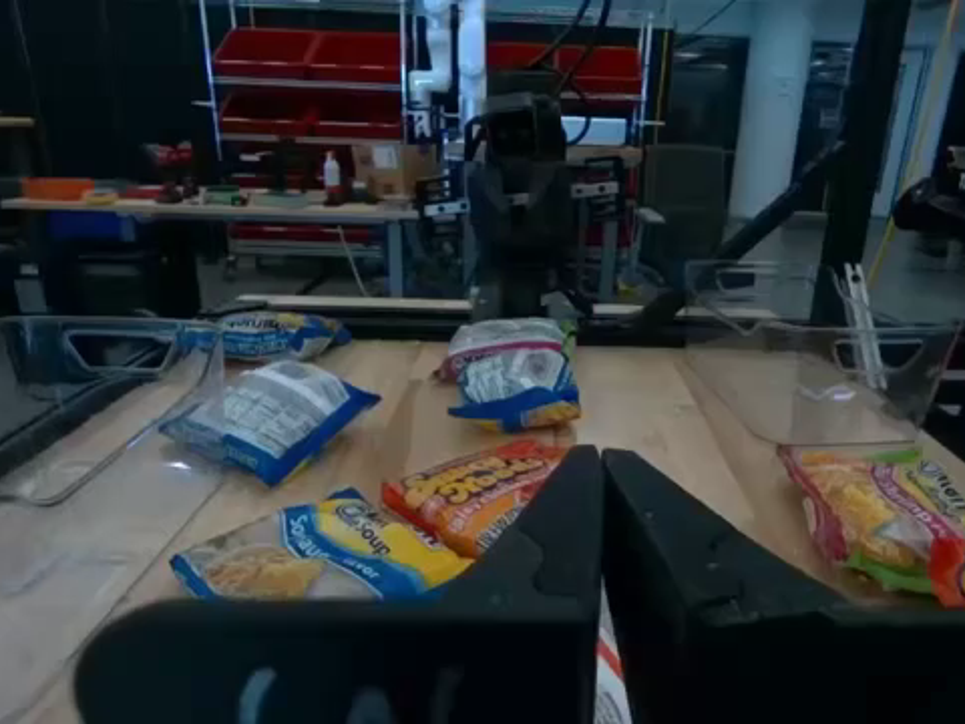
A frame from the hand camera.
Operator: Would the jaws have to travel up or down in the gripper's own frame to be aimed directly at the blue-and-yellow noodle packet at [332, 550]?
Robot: Move down.
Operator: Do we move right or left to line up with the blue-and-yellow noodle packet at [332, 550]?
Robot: Should be left.
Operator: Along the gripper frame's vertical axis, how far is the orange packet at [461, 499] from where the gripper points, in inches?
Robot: Move the gripper 5.9 in down.
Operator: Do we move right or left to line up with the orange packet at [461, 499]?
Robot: Should be left.
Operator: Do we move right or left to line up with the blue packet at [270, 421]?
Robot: Should be left.
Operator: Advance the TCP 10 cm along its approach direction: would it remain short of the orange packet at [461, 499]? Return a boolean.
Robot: true
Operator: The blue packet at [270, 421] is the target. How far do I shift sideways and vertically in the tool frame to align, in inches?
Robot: Move 8.5 in left and 5.6 in down.
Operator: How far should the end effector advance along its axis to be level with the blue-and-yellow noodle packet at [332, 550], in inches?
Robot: 7.3 in forward.
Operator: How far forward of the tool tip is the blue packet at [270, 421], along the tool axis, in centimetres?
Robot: Something like 33.6 cm.
